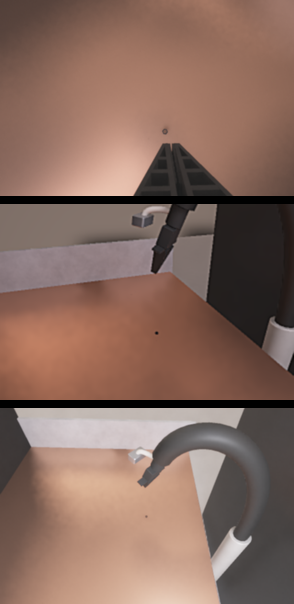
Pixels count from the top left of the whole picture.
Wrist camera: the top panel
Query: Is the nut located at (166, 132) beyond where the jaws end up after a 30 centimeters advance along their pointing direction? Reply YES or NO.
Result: NO
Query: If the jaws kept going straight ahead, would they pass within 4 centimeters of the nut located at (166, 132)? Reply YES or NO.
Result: NO
